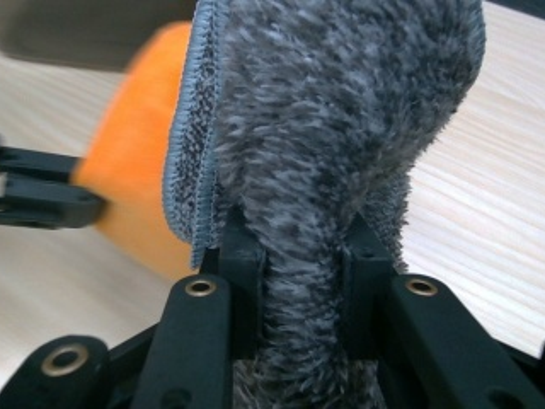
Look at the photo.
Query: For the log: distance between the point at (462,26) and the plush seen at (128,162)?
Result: A string stretched from the point at (462,26) to the plush seen at (128,162) would measure 12.3 cm.
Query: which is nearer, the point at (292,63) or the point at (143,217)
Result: Checking the point at (292,63) against the point at (143,217), the one with less depth is the point at (292,63).
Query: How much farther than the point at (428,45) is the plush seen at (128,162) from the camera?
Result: With the point at (428,45) set to zero depth, the plush seen at (128,162) sits at 7.8 cm.
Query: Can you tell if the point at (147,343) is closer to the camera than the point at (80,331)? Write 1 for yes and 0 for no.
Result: 1
